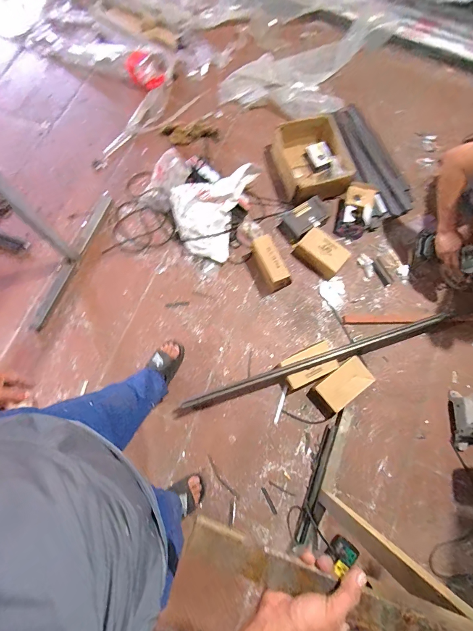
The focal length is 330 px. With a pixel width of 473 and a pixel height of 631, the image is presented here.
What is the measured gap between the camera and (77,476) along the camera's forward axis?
0.35 metres

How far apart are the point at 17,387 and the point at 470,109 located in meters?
2.19

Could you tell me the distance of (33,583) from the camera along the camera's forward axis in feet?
0.79

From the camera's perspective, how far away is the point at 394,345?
136.6 cm

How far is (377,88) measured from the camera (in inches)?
68.84

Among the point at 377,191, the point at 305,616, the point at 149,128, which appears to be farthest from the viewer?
the point at 149,128

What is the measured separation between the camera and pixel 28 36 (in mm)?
1738

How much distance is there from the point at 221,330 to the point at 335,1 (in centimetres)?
187.5

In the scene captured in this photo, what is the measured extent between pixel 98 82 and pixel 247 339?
1.49 metres

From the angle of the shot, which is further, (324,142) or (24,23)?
(24,23)

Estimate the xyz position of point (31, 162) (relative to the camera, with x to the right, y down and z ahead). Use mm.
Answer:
(-957, -714, 1561)

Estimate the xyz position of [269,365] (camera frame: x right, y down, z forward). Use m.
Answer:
(0.130, 0.198, 1.318)

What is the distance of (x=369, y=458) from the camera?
4.080 ft

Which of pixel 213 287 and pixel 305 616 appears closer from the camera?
pixel 305 616

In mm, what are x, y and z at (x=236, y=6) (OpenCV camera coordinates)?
(-1, -1684, 1825)

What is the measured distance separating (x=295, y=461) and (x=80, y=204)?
4.711 feet

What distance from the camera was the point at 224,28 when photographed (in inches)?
70.37

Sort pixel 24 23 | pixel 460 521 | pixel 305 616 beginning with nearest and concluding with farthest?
pixel 305 616, pixel 460 521, pixel 24 23

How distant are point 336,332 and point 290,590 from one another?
1.04m

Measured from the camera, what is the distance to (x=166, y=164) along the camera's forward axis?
1525mm

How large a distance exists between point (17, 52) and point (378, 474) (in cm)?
262.4

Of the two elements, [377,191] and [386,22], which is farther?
[386,22]

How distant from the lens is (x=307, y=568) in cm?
42.8
